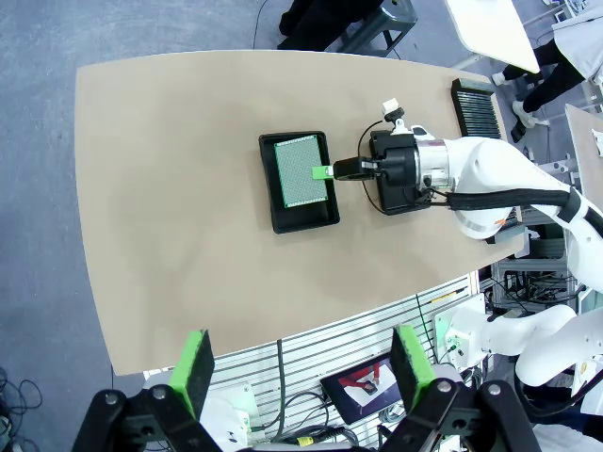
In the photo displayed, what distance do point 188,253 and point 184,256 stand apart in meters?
0.010

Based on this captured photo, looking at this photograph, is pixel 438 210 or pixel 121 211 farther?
pixel 438 210

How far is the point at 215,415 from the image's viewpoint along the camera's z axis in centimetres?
65.9

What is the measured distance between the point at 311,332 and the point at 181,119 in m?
0.573

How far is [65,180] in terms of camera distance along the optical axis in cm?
119.8

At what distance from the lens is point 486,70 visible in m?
2.397

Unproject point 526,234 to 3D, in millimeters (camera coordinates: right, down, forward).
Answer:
(1514, 28, 1940)

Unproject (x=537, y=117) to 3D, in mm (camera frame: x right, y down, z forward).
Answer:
(2298, -1099, 2609)

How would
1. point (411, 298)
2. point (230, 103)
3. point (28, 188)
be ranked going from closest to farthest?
point (230, 103) → point (411, 298) → point (28, 188)

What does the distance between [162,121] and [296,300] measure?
1.419 ft

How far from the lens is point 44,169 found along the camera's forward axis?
1.158 m

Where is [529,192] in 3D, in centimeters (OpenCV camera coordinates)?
(32.2, -5.3, 40.4)

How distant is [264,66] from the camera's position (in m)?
0.654

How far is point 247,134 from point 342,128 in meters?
0.215

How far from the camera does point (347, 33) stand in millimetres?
1728

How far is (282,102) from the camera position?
0.666 metres

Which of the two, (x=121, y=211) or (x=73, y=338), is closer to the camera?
(x=121, y=211)

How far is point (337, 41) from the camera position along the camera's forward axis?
172.9cm

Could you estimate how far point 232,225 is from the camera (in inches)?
24.36

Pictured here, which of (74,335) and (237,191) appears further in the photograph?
(74,335)

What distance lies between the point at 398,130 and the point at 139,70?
0.500 metres

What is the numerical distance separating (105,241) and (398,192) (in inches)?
24.63

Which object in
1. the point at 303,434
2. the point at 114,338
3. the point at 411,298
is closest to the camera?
the point at 114,338
